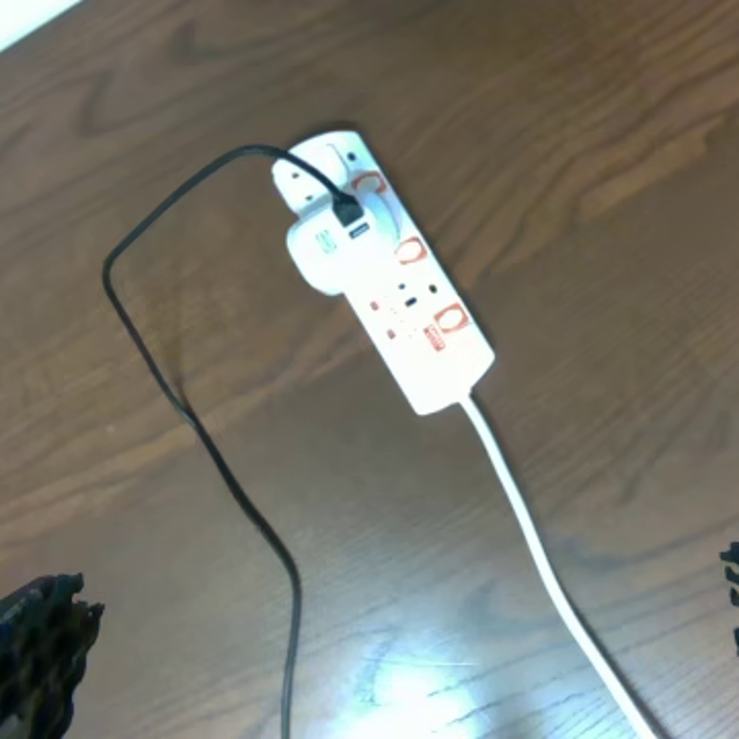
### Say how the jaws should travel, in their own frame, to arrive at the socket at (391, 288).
Right 0.1 cm / down 6.6 cm / forward 35.4 cm

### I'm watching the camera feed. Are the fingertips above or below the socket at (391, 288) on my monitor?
Below

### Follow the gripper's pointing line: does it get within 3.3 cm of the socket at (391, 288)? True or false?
False

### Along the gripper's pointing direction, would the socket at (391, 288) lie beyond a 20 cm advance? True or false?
True

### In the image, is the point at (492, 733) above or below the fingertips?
Below

